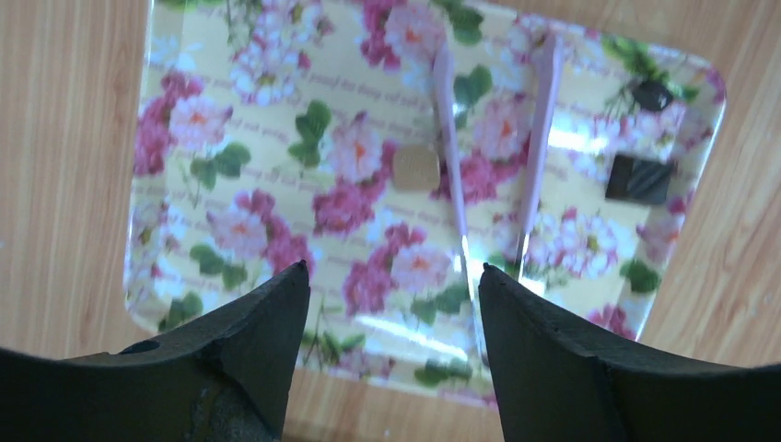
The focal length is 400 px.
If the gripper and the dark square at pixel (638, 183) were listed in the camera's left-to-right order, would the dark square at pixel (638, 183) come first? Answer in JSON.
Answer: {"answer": "no"}
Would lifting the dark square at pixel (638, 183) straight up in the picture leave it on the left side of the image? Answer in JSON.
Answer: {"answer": "no"}
